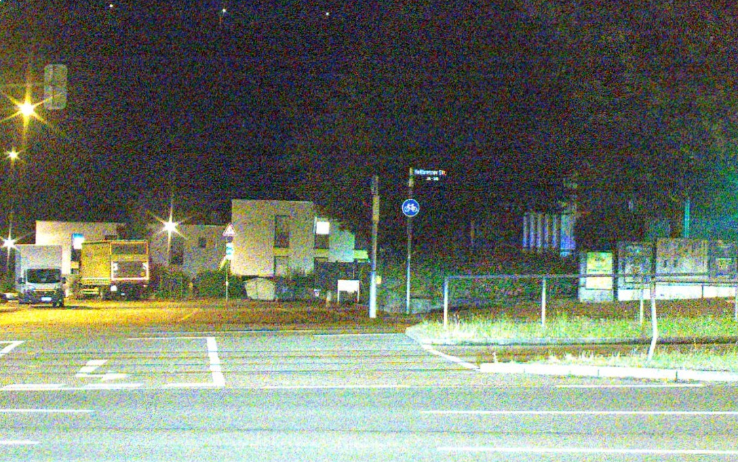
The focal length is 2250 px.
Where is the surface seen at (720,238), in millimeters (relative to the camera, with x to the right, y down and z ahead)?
(9902, 214, 63440)

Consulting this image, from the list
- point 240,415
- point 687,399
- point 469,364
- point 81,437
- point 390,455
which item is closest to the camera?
point 390,455

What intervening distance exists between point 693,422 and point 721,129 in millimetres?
32701

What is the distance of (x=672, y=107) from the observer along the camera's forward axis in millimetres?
50743

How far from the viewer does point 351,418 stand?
19.7 metres

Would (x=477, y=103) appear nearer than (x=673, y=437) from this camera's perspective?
No

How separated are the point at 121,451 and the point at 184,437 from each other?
1395 mm

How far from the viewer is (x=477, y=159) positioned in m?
58.0

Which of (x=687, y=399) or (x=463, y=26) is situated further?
(x=463, y=26)

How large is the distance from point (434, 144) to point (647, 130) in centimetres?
596

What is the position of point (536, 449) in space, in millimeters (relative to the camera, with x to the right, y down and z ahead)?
(1274, 1649, 17066)

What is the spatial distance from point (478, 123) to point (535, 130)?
4.84 feet

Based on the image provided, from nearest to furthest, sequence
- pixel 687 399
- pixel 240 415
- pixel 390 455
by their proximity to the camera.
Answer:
1. pixel 390 455
2. pixel 240 415
3. pixel 687 399

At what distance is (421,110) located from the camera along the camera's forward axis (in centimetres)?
5809

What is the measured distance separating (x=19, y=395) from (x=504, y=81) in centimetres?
3661

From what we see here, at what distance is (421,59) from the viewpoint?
59265 millimetres

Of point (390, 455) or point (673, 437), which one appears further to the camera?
point (673, 437)

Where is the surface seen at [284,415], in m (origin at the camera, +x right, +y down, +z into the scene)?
(-0.76, 1.63, 20.00)

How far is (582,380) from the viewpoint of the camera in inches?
966

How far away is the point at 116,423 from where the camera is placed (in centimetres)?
1903

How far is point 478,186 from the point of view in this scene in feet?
194

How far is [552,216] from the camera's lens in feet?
229

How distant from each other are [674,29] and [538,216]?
64.6 feet
